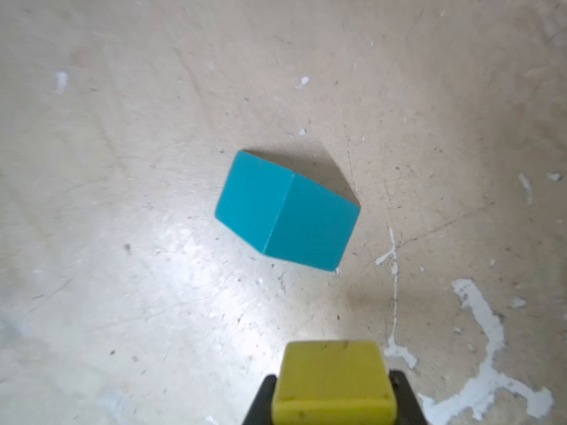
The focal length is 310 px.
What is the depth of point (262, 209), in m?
0.11
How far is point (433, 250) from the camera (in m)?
0.14
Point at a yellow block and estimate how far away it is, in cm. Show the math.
Location: (334, 406)
Edge pixels: (272, 418), (395, 418)
Size in the image = 395 - 272 = 123 px
Physical size ~ 2.9 cm
Distance = focal length * physical size / size in the image = 310 * 2.9 / 123 = 7.3 cm
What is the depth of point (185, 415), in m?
0.14
